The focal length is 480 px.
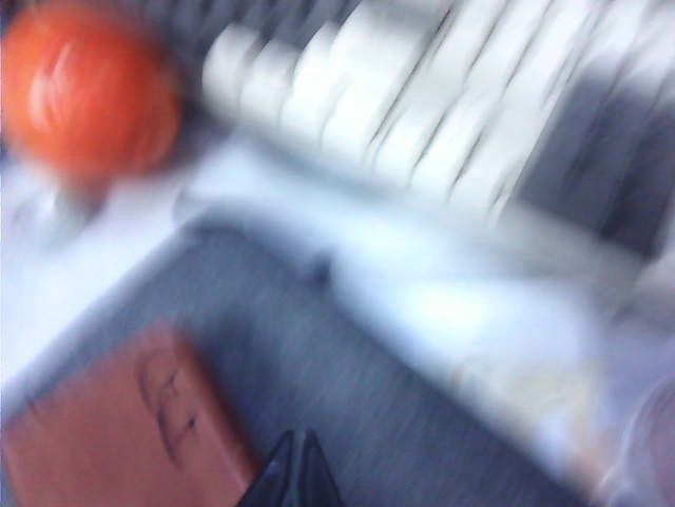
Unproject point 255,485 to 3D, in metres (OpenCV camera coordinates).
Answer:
(-0.015, 0.040, 0.082)

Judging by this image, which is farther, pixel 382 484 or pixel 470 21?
pixel 470 21

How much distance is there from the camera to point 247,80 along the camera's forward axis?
236mm

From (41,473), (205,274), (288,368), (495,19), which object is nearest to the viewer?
(41,473)

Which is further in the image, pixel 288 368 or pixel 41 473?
pixel 288 368

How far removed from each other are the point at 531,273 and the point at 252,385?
125mm

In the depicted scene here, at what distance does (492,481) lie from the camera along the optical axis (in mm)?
163

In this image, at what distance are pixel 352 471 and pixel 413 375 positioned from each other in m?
0.04

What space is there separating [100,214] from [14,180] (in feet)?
0.16

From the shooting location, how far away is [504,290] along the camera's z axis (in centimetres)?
21.7

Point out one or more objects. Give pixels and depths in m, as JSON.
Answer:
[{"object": "embossed logo", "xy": [164, 420], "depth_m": 0.149}]

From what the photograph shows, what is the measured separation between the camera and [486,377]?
197 millimetres

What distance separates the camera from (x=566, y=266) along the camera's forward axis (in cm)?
19.3

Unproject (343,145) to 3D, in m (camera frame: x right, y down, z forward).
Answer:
(0.000, -0.049, 0.220)

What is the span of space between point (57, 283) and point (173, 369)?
11.9 centimetres

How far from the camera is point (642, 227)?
0.629ft

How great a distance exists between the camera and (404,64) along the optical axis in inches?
8.90

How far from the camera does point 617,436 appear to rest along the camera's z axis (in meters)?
0.19
